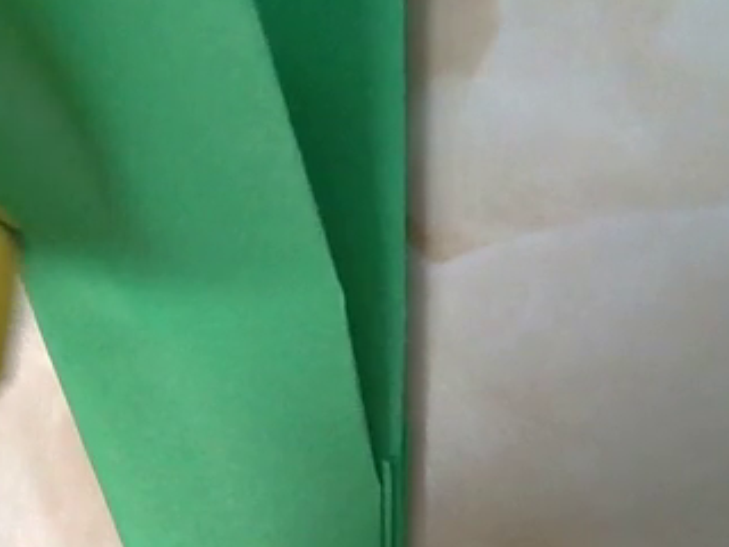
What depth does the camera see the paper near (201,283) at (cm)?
8.8
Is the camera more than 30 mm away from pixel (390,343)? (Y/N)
Y
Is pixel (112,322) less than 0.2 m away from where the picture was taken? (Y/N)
Y
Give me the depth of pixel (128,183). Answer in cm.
9.1
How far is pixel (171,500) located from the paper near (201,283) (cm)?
2.4
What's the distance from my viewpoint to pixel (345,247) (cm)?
8.1
